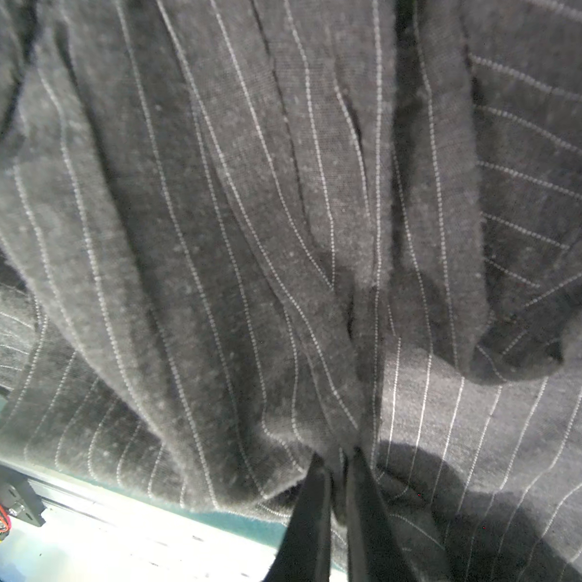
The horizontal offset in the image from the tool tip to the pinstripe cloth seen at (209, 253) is 3 centimetres to the left.
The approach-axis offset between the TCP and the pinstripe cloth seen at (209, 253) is 3 centimetres.
